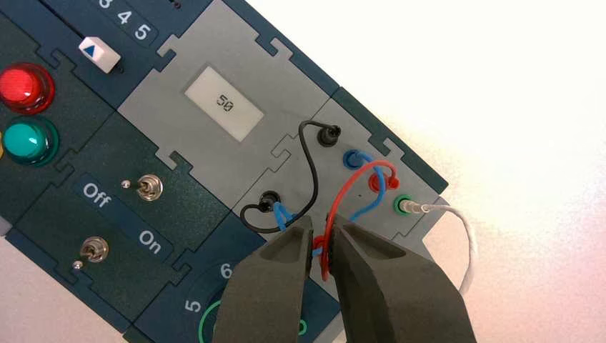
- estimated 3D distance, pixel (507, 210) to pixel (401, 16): 221 mm
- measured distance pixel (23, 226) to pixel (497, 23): 434 mm
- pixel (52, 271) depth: 204 mm
